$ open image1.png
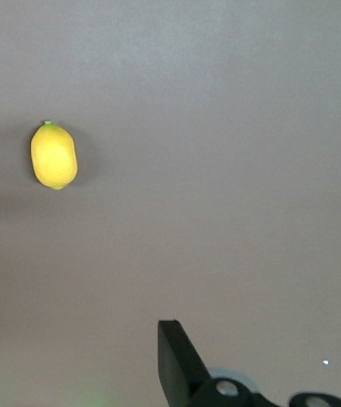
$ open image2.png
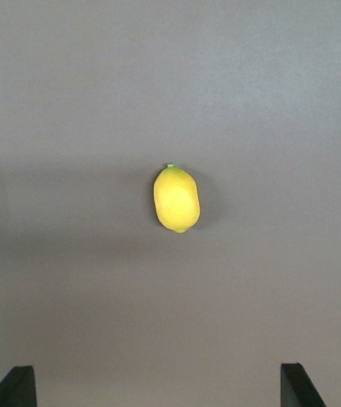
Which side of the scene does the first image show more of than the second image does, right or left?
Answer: right
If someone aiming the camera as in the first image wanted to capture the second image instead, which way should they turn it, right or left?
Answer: left
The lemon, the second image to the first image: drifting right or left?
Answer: left
